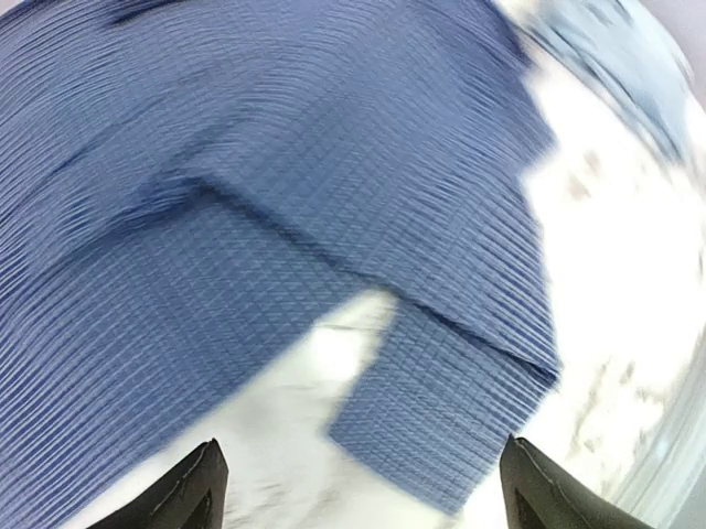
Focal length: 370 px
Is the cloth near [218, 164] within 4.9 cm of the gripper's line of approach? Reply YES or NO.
NO.
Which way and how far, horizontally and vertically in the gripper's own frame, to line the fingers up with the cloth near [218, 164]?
Move the gripper 8.4 cm left and 6.0 cm up.
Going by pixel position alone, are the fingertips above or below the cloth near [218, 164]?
In the image, the fingertips are below the cloth near [218, 164].
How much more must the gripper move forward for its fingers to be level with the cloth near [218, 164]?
14.6 cm in the pointing direction.
